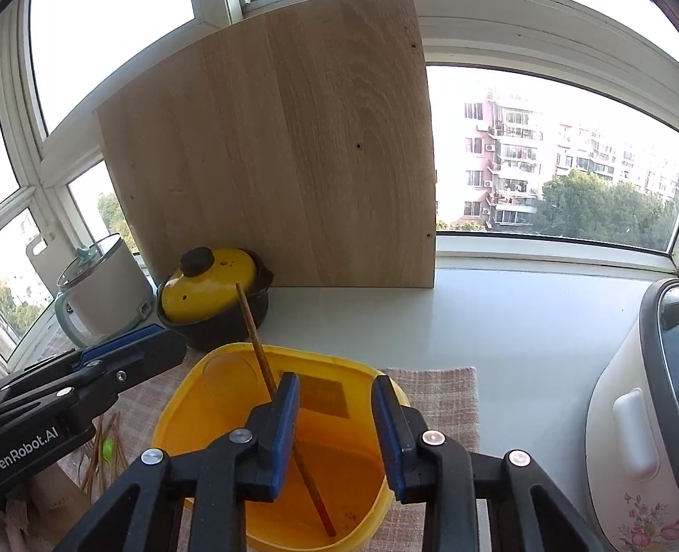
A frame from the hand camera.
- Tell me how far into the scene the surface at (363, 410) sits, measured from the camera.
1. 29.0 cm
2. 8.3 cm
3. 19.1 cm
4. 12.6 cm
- 3
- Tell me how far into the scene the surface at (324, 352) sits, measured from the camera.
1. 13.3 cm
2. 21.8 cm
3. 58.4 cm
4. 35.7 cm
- 4
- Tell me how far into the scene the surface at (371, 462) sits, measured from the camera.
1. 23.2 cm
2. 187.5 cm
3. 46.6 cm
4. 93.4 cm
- 1
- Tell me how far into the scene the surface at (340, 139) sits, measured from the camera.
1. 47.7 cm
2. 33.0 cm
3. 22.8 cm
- 2
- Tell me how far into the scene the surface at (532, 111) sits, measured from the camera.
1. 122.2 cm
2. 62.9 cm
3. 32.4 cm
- 3
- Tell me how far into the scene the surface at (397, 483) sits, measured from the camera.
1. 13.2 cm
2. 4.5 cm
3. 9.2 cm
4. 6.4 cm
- 4
